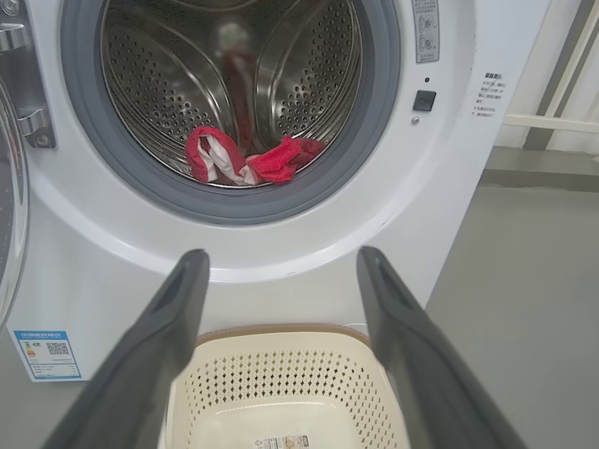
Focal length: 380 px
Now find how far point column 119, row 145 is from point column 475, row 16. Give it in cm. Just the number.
38.9
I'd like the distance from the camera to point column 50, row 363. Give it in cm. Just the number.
53.0
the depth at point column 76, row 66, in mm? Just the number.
346
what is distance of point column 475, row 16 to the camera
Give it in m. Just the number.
0.373
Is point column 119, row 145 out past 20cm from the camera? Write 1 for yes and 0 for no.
1
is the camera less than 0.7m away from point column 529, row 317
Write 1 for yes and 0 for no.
0
